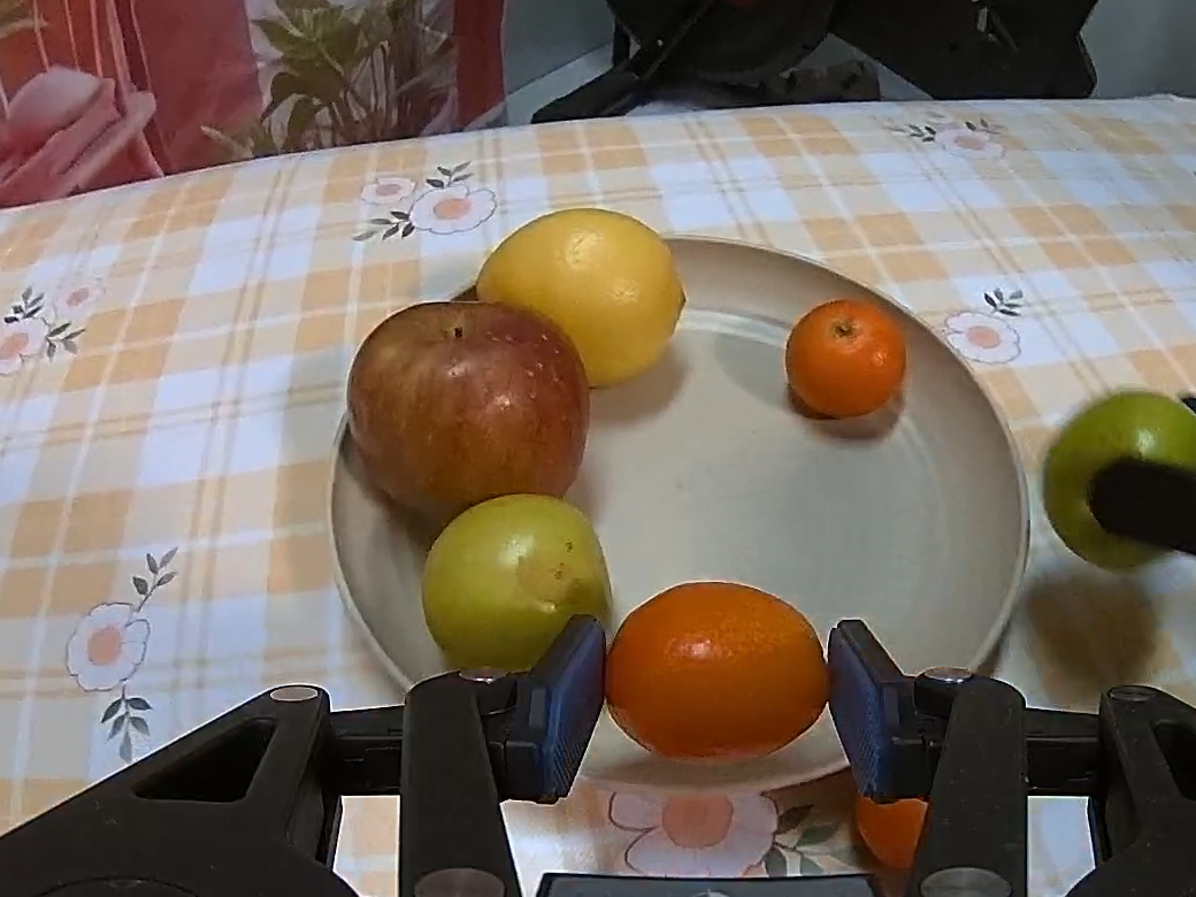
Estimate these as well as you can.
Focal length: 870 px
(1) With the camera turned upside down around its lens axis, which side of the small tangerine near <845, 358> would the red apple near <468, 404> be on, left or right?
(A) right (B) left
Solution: A
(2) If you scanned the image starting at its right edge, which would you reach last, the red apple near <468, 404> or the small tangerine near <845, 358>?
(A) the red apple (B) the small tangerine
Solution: A
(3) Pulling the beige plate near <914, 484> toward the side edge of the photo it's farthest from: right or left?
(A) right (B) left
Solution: B
